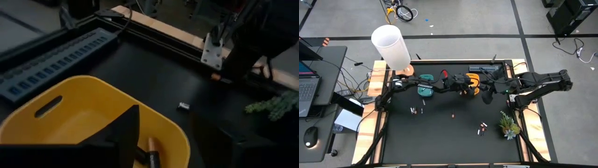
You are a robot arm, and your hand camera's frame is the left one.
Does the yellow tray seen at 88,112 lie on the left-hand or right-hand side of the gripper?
Left
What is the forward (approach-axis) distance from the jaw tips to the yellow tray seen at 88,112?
84 mm
